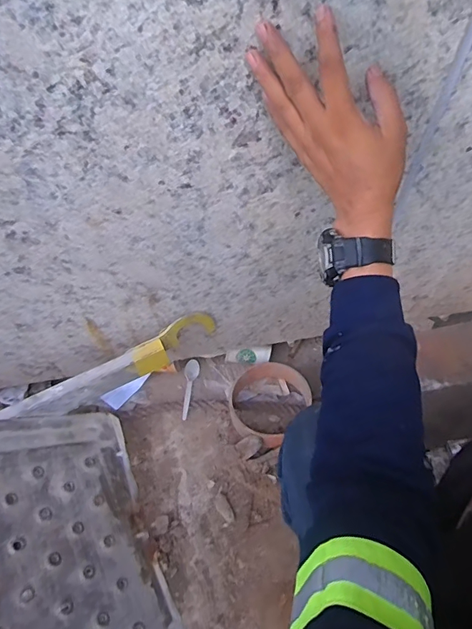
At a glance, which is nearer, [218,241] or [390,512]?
[390,512]

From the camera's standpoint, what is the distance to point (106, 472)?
70.4cm

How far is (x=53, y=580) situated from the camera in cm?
55.7

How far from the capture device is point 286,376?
0.958 m

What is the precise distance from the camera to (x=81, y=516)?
633mm

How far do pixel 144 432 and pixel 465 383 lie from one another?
61.1 cm

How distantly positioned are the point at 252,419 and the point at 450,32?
0.711m

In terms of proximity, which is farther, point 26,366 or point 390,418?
point 26,366

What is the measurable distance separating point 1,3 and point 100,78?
0.083m

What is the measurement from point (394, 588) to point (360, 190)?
1.003 feet

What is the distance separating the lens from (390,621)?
252mm

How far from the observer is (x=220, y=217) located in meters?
0.553

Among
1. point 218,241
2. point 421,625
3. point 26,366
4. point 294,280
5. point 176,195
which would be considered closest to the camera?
point 421,625

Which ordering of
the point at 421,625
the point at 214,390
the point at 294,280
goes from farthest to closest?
the point at 214,390 → the point at 294,280 → the point at 421,625

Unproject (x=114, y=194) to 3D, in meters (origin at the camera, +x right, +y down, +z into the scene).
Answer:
(-0.137, -0.135, 0.494)

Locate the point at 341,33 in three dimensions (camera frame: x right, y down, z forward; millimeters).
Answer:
(92, -246, 385)

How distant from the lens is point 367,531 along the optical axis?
0.316 meters

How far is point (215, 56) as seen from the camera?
382mm

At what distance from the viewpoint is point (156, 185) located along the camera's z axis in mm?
489

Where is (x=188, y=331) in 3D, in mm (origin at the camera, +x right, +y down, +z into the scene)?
(-86, 31, 799)

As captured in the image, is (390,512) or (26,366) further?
(26,366)

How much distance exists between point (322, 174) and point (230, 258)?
236mm

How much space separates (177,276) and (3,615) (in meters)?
0.457
